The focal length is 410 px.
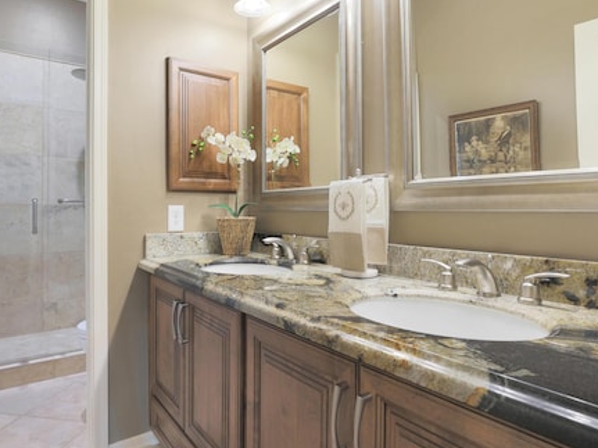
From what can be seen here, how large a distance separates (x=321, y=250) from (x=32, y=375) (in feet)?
6.61

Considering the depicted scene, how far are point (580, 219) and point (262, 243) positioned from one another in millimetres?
1330

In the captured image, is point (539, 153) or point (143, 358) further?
point (143, 358)

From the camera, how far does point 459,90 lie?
118 centimetres

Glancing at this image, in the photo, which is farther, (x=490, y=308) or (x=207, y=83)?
(x=207, y=83)

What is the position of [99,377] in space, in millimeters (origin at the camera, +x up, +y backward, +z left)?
(-644, -1717, 839)

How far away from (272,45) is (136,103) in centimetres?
69

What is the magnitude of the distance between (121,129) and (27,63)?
1630 mm

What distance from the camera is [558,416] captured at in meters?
0.45

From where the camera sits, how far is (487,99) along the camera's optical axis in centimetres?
111

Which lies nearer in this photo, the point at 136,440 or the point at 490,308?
the point at 490,308

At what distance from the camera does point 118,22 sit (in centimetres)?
174

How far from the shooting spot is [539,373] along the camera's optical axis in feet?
1.70

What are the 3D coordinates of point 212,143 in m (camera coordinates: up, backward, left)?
(0.37, -1.85, 0.39)

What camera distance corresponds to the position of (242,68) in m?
2.09

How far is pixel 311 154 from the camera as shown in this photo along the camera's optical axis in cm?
174

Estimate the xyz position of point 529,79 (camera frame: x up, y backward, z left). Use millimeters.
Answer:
(362, -1021, -576)

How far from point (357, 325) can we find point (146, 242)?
4.37 feet

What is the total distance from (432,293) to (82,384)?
2.31 metres

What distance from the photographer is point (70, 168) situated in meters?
2.93

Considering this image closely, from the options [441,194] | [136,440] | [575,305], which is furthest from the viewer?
[136,440]

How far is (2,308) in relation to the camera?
8.72ft

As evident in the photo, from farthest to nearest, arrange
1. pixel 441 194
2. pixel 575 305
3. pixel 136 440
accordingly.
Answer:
pixel 136 440 > pixel 441 194 > pixel 575 305
